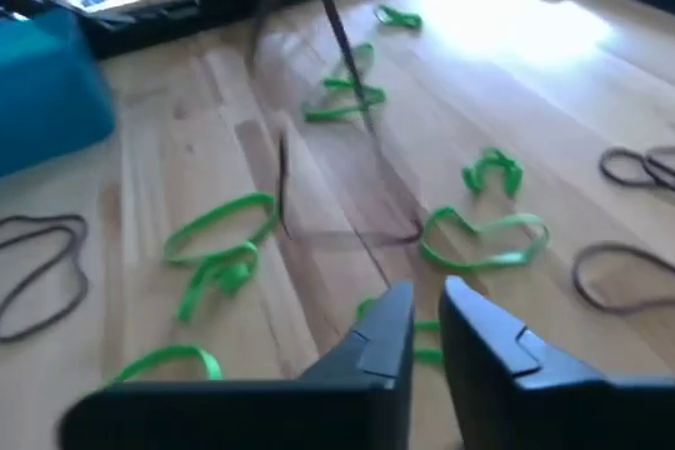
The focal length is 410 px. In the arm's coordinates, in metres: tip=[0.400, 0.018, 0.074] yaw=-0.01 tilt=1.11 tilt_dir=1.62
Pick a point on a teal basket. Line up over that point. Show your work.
Teal basket: pixel (49, 110)
Spot straight below the gripper: (442, 403)
Error right in the picture: about -0.275 m
Error up in the picture: about 0.206 m
Picture right, in the arm's axes = (cos(yaw), sin(yaw)) = (cos(-0.01), sin(-0.01)) = (1.000, -0.010)
Picture up, in the arm's axes = (-sin(yaw), cos(yaw)) = (0.010, 1.000)
Move = error right * picture right + error up * picture up = -0.275 * (1.000, -0.010) + 0.206 * (0.010, 1.000) = (-0.273, 0.209) m
New position = tip + move = (0.400, 0.018) + (-0.273, 0.209) = (0.127, 0.227) m
Distance to move = sqrt((-0.273)^2 + 0.209^2) = 0.344 m
Lined up before the move (within 0.02 m)? 0.344 >= 0.02, so no
